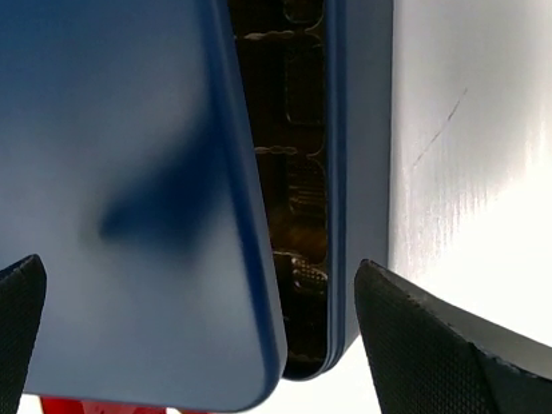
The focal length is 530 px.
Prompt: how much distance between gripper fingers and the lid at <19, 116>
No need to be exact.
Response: 3 in from the fingertips.

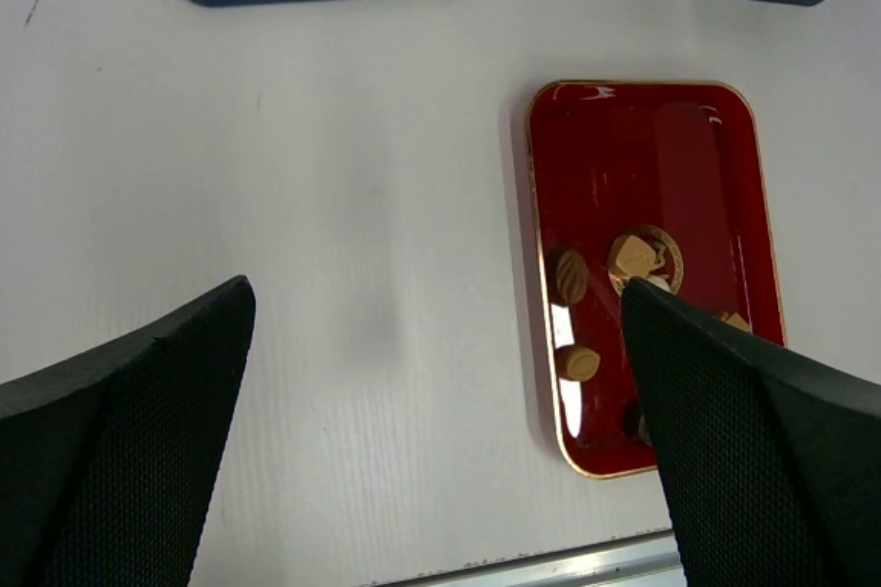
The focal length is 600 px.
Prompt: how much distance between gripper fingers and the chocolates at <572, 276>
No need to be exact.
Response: 9 in from the fingertips.

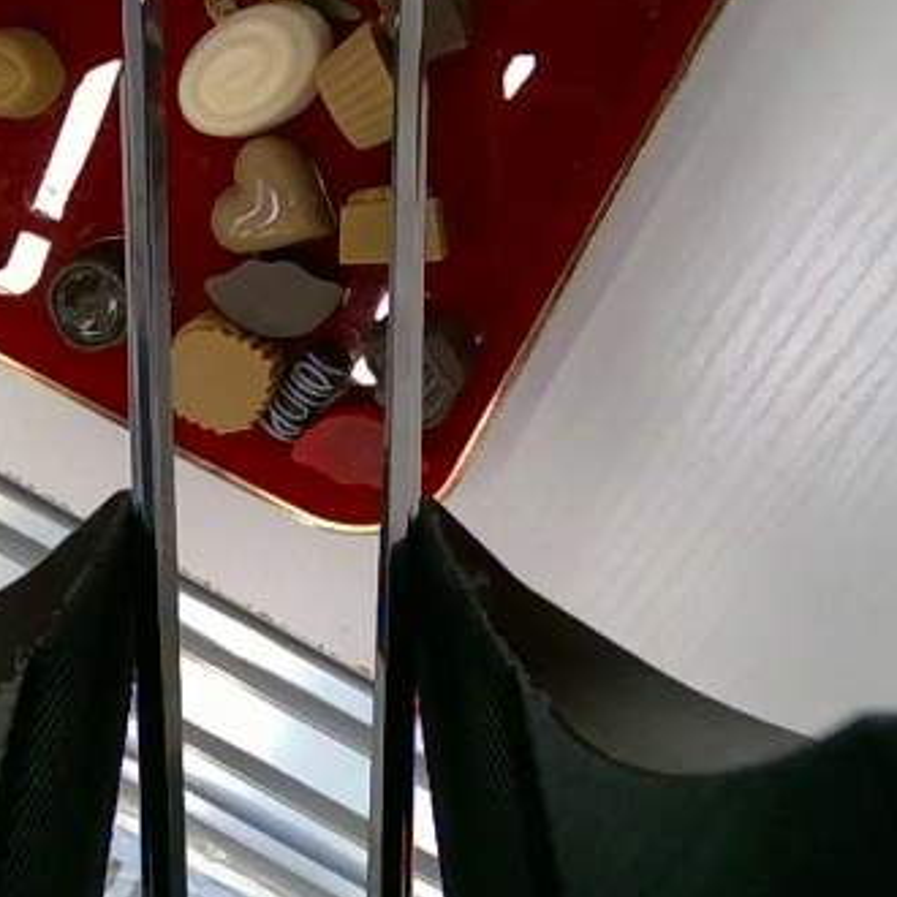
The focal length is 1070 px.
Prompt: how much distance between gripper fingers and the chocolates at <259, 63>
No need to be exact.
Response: 5 in from the fingertips.

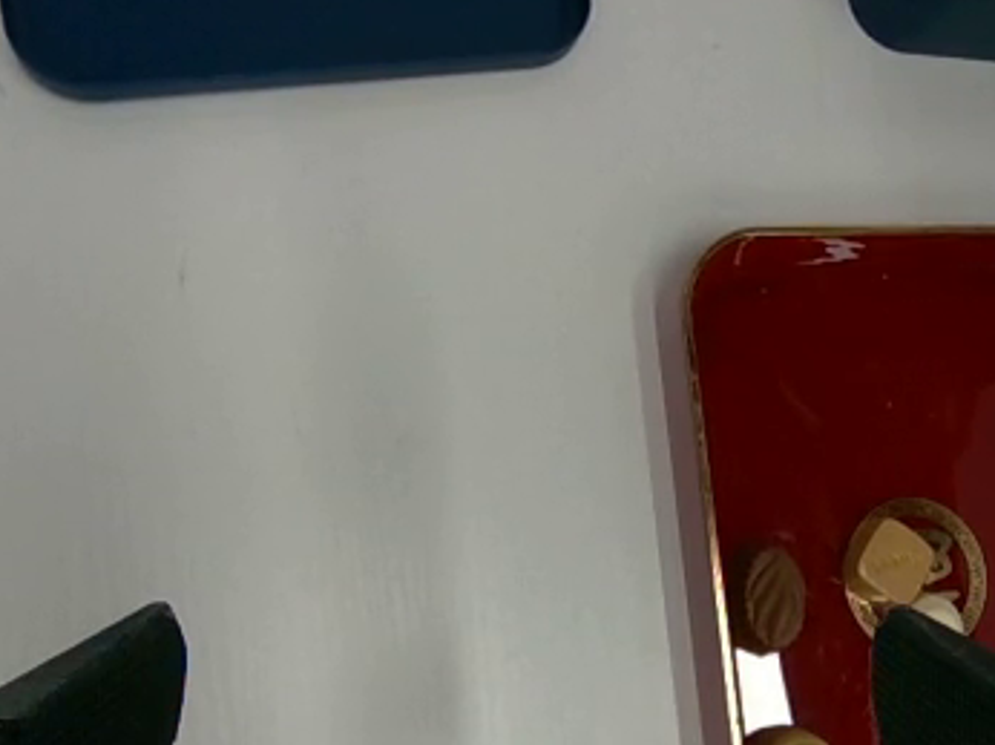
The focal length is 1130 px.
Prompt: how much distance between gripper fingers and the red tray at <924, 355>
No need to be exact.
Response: 12 in from the fingertips.

